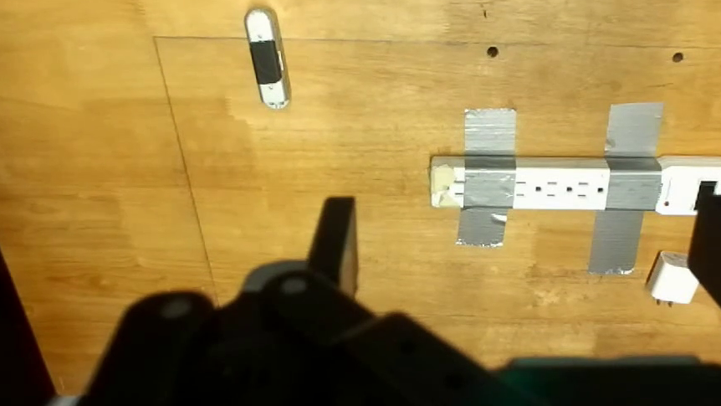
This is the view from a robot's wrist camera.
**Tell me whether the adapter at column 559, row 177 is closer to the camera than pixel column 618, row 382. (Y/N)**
N

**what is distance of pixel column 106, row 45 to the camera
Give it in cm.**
About 59.3 centimetres

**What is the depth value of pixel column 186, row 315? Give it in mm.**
About 104 millimetres

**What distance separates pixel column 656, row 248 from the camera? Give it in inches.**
About 23.5 inches

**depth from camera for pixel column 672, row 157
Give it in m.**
About 0.548 metres

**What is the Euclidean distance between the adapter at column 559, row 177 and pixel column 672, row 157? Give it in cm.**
About 11.0 centimetres

